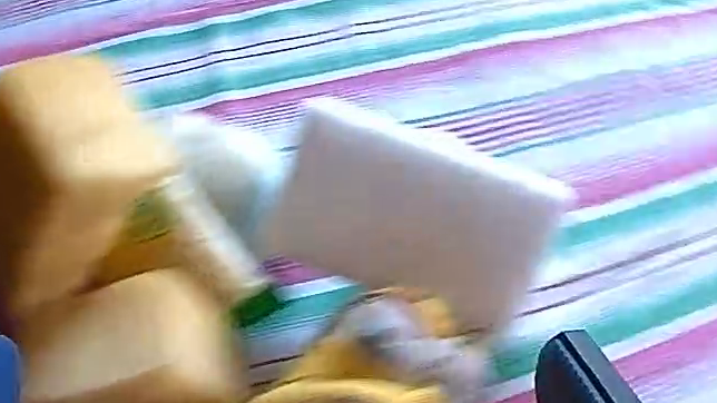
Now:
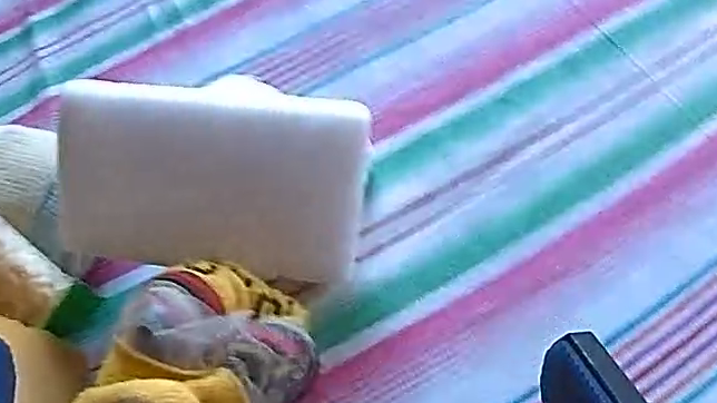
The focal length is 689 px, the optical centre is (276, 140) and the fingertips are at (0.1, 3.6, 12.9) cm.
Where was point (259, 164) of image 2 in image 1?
[469, 215]
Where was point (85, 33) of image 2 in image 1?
[267, 49]
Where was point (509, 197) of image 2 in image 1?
[642, 293]
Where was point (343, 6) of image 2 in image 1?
[519, 92]
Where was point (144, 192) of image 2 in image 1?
[364, 214]
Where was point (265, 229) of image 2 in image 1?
[457, 273]
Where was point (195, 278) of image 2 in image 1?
[408, 302]
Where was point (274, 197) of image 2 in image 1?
[473, 247]
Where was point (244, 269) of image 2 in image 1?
[444, 304]
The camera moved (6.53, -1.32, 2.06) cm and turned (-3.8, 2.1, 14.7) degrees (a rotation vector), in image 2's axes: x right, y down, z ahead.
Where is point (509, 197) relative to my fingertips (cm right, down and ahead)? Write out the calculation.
Same point in image 1: (642, 293)
Lens distortion: too large to triangulate
Depth by eye ≈ 23.0 cm
Right of the camera ≈ 8.1 cm
Down from the camera ≈ 2.0 cm
Offset = (right, down, depth) − fingertips = (8.1, 2.0, 23.0) − (0.1, 3.6, 12.9) = (8.0, -1.6, 10.1) cm
If I closed now, would that point be between the fingertips? no
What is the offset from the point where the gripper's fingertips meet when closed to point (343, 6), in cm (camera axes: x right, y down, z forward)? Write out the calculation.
Same point in image 1: (519, 92)
Lens distortion: too large to triangulate
Depth by eye ≈ 30.8 cm
Right of the camera ≈ 3.1 cm
Down from the camera ≈ -6.1 cm
Offset = (right, down, depth) − fingertips = (3.1, -6.1, 30.8) − (0.1, 3.6, 12.9) = (3.0, -9.7, 17.9) cm
If I closed now, would that point be between the fingertips? no
